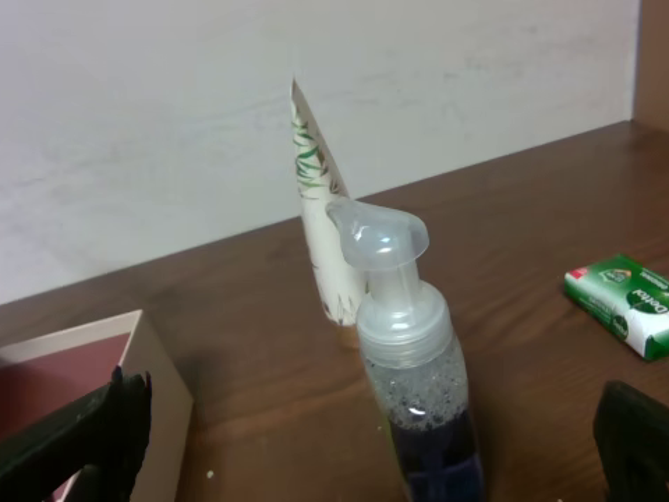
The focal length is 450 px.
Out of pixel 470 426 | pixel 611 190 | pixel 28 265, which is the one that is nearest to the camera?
pixel 470 426

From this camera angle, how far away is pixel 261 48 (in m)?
0.53

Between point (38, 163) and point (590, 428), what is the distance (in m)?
0.61

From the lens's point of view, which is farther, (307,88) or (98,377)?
(307,88)

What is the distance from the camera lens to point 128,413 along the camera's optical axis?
0.09 m

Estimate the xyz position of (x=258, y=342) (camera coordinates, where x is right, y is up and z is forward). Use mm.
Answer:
(-67, -82, 413)

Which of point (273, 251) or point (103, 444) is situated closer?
point (103, 444)

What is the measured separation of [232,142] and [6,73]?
23.8 cm

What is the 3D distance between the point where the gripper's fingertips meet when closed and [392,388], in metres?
0.10

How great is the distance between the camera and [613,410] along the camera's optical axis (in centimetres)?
8.5

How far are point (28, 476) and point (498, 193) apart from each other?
55.1cm

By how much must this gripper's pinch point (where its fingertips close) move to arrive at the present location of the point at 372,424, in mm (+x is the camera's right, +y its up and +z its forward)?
(19, -82, 206)

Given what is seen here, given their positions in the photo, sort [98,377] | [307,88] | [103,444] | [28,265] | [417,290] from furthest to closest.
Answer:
1. [28,265]
2. [307,88]
3. [98,377]
4. [417,290]
5. [103,444]

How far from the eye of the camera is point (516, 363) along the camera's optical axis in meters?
0.31

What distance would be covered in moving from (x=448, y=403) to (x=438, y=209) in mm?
388

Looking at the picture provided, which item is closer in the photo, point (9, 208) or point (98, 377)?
point (98, 377)

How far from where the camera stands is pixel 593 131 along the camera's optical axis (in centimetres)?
64.5

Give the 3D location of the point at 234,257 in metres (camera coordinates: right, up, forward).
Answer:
(-0.122, -0.008, 0.573)

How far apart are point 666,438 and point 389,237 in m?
0.12

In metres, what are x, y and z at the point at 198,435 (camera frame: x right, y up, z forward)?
(-0.097, -0.133, 0.334)

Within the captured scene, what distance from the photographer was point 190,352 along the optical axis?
1.399 feet

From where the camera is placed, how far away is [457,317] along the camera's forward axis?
370 millimetres

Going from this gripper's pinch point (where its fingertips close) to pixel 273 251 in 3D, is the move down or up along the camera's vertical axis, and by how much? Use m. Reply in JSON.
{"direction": "up", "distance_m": 0.034}

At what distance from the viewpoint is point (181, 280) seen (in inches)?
21.85

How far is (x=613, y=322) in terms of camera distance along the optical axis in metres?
0.30

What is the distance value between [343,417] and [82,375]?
0.19 meters

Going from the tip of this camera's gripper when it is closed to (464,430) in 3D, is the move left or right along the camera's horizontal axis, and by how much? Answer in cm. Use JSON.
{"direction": "right", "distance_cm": 5.2}
